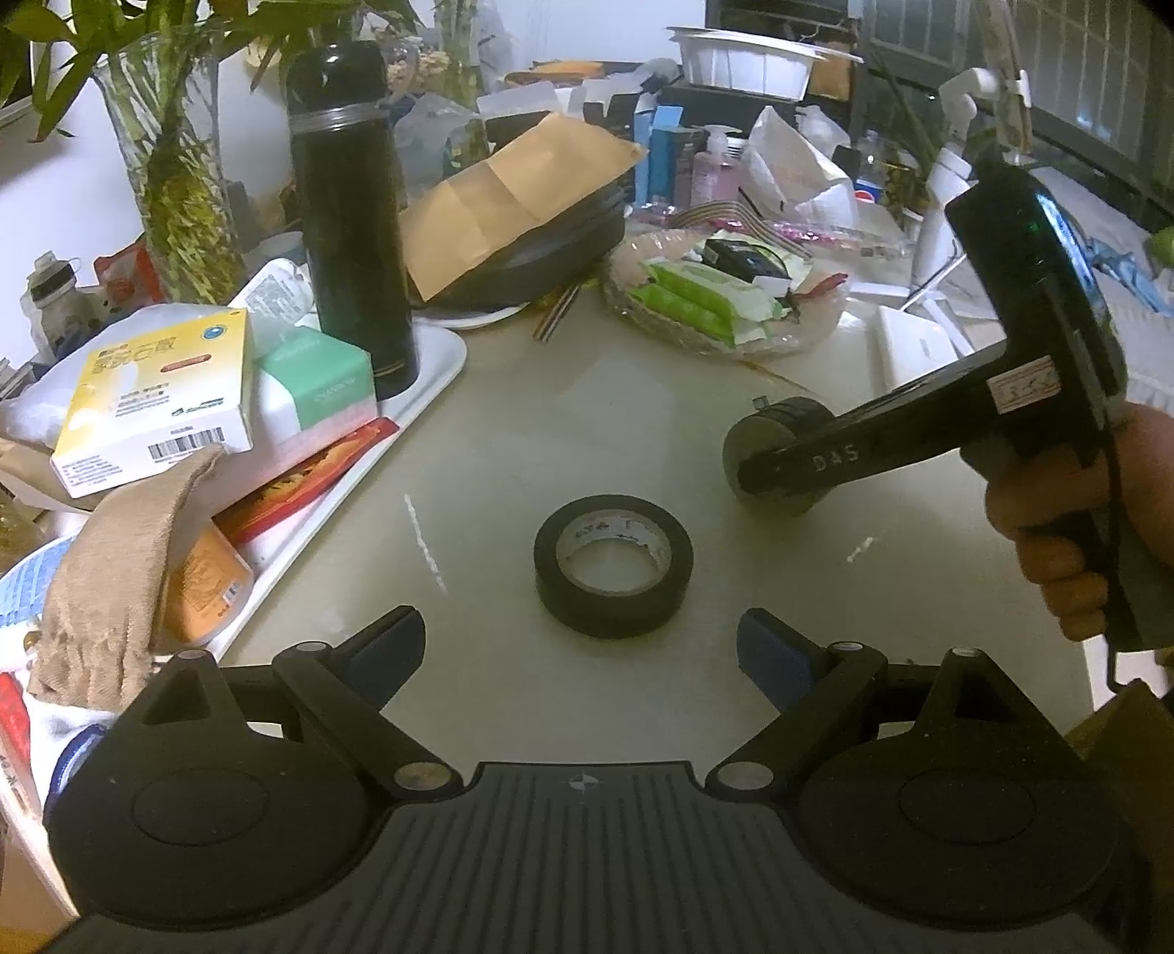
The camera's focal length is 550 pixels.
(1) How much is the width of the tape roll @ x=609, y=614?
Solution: approx. 0.071 meters
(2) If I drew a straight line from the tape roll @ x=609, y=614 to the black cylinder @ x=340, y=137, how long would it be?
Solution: approx. 0.291 meters
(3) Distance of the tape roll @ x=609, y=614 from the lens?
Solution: approx. 0.225 meters
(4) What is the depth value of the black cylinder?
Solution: approx. 0.238 meters
